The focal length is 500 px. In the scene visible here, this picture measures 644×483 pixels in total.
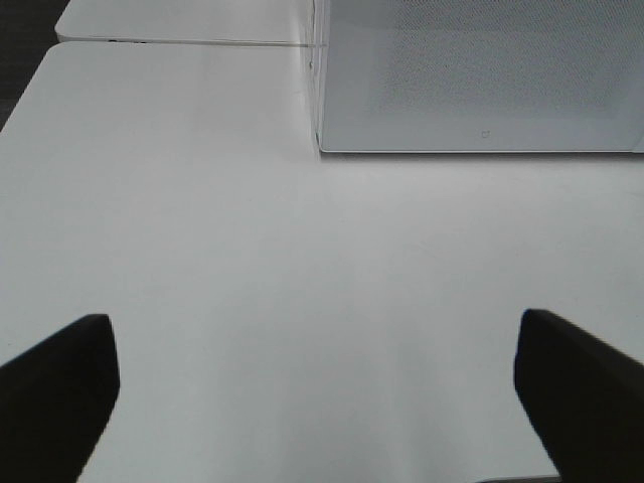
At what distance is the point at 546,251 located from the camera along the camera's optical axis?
0.45m

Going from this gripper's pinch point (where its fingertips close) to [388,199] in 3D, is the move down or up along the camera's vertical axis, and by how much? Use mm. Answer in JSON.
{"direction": "up", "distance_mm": 51}

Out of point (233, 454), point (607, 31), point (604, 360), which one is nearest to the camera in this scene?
point (604, 360)

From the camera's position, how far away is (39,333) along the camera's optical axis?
0.38m

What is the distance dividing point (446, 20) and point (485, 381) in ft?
0.93

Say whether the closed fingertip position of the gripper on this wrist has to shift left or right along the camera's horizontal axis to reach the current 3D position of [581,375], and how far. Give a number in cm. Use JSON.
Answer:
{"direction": "right", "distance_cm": 5.0}

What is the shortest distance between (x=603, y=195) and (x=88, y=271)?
0.49 m

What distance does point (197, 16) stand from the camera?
726 mm

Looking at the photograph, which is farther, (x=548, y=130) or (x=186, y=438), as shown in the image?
(x=548, y=130)

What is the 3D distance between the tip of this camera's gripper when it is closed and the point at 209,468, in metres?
0.25

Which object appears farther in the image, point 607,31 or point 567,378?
point 607,31

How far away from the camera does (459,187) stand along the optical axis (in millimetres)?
503

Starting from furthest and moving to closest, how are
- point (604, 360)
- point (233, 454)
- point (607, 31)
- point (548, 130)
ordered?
point (548, 130) → point (607, 31) → point (233, 454) → point (604, 360)

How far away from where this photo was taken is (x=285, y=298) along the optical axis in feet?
1.36

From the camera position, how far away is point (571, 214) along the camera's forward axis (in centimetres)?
48.2

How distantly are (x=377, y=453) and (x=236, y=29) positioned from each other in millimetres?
584

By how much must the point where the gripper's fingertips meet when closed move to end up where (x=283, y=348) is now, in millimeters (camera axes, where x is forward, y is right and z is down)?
(264, -28, 68)

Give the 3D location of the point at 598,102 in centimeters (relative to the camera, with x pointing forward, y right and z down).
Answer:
(47.3, 26.2, -11.1)

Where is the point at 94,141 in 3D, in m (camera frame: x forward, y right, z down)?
(0.537, -0.242, -0.084)

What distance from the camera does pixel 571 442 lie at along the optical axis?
0.330 ft

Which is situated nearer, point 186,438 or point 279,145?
point 186,438

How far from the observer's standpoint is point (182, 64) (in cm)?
64.1

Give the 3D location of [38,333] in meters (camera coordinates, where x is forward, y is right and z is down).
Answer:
(0.383, -0.215, 0.087)

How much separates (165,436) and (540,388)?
0.29m

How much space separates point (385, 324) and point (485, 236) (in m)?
0.14

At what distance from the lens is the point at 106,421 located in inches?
4.50

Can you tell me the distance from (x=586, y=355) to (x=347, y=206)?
39.3 centimetres
